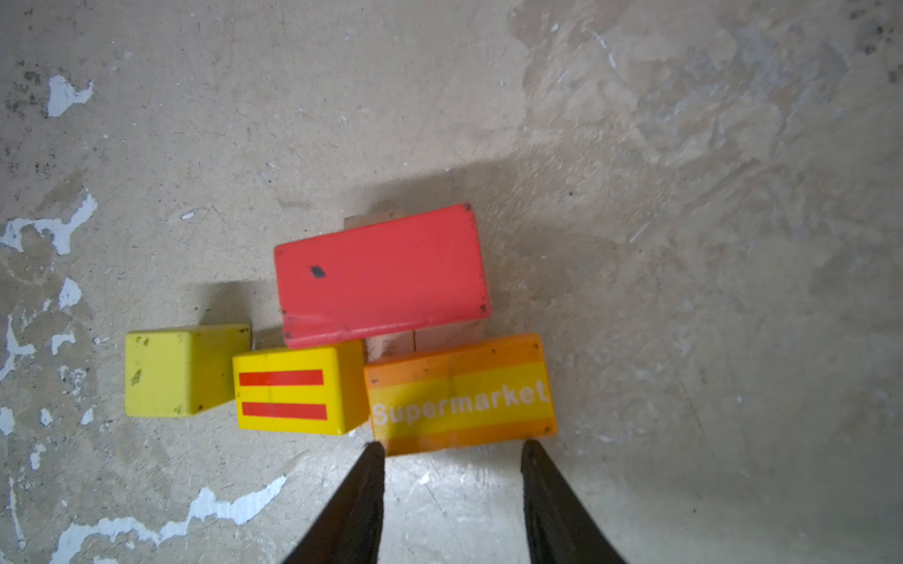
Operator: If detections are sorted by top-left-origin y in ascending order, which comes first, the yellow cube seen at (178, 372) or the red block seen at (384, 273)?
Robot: the red block
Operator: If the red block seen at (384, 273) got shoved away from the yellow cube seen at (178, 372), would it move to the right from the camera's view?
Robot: yes
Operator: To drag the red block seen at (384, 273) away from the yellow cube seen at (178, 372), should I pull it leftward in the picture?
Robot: no
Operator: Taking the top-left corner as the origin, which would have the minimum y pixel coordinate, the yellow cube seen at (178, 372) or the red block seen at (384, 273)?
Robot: the red block
